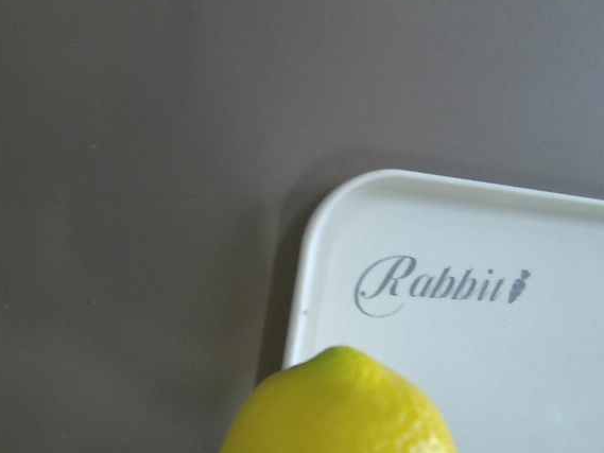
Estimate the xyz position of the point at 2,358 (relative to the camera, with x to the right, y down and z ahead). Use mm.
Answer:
(-102, 45, 168)

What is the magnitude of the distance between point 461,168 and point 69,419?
0.183 m

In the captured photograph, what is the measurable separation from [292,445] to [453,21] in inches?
6.91

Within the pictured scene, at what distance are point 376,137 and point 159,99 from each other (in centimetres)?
8.5

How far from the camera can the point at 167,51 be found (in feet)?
0.564

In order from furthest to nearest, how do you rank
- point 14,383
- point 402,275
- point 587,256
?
point 587,256 → point 402,275 → point 14,383

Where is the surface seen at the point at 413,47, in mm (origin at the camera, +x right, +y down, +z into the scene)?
(45, -73, 200)

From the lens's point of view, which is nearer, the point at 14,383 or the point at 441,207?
the point at 14,383

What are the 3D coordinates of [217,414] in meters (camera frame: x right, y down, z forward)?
(-0.034, 0.075, 0.195)

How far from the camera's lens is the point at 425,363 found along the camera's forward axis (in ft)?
0.700

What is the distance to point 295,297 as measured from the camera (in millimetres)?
195

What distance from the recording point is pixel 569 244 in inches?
9.07

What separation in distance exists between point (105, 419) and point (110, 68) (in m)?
0.126

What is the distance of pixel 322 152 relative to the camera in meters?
0.195

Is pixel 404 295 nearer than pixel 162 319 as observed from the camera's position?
No

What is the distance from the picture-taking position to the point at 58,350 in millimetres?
174

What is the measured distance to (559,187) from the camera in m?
0.230

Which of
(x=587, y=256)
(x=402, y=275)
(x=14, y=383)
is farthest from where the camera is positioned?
(x=587, y=256)

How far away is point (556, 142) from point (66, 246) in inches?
8.37

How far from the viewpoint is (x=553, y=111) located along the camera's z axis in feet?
0.742

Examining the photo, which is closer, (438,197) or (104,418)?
(104,418)

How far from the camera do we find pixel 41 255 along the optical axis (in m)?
0.168
